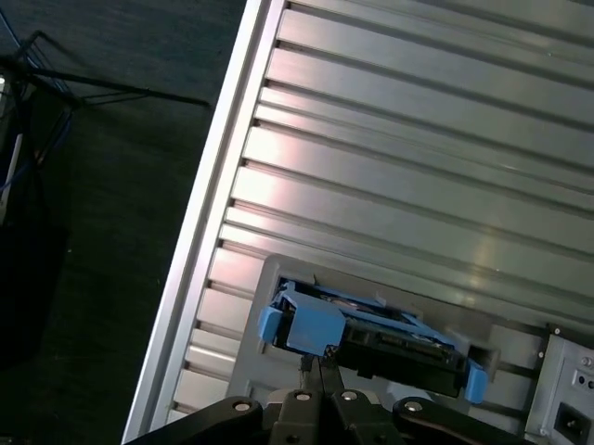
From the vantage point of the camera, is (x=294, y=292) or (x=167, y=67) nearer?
(x=294, y=292)

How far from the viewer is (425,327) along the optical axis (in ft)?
0.812

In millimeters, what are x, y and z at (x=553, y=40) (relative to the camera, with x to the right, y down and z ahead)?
(242, -176, 343)

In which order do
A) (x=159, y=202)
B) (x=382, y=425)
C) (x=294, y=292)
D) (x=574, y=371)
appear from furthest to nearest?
(x=159, y=202) > (x=574, y=371) > (x=294, y=292) > (x=382, y=425)

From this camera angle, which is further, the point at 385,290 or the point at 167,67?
the point at 167,67

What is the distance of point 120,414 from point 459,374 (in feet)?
4.190

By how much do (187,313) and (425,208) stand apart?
0.800 ft

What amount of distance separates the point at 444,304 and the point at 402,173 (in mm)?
127

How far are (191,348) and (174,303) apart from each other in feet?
0.146

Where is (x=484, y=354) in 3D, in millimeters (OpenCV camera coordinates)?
(157, 107, 303)

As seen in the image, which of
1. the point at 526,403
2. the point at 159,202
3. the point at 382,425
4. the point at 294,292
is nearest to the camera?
the point at 382,425

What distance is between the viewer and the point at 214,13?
120.4cm

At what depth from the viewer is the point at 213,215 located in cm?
34.6

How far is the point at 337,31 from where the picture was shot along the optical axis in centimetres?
34.8

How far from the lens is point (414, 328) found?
0.754ft

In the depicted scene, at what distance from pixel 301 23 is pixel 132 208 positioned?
0.989 m

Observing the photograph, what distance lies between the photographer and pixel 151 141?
3.872 feet

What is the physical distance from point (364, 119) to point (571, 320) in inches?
10.61

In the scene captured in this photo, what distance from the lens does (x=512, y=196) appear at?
0.342 metres

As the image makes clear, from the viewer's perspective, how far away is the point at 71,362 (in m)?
1.157

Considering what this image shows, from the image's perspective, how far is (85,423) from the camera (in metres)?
1.157

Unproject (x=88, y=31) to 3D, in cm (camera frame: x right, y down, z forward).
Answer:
(-69.7, -65.1, 121.3)

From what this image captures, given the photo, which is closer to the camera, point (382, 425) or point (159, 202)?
point (382, 425)
